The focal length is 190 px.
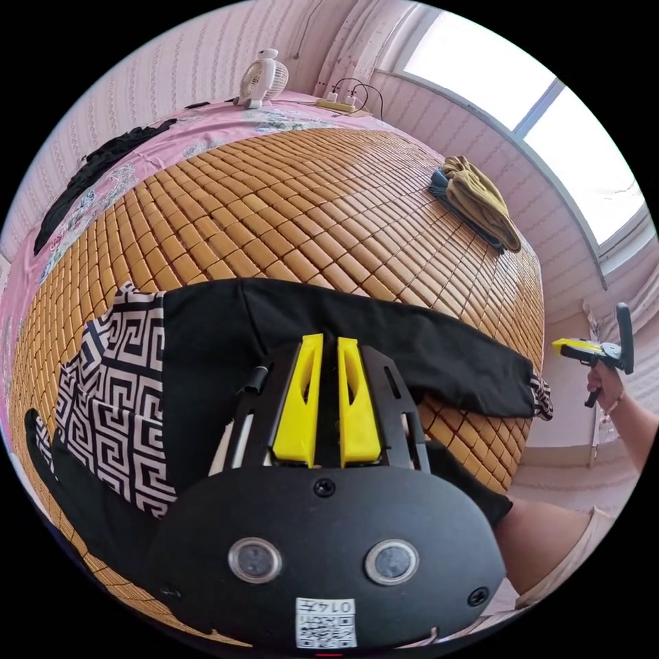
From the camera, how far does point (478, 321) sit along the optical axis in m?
0.247

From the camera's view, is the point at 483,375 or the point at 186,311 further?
the point at 483,375

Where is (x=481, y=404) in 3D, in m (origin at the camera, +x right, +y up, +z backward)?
(0.186, -0.085, -0.187)

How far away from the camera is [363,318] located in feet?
0.627

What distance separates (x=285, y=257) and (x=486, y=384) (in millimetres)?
296

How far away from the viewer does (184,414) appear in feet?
0.421

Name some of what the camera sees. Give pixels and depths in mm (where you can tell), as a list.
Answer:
- black shirt (288, 329): 170 mm
- bamboo mat (288, 206): 230 mm
- patterned panel (117, 391)

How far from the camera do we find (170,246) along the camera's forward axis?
17.1 centimetres

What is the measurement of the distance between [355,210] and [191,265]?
237mm

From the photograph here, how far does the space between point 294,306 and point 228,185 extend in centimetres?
24.4

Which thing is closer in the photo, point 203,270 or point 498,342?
point 203,270

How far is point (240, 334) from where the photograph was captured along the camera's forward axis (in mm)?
156

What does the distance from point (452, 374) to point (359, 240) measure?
20.1cm

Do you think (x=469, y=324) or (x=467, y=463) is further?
(x=469, y=324)

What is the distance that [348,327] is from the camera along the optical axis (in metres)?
0.185

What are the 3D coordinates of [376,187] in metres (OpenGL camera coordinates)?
(0.088, 0.286, -0.301)

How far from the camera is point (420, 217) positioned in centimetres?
29.8

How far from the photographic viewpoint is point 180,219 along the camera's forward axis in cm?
18.4
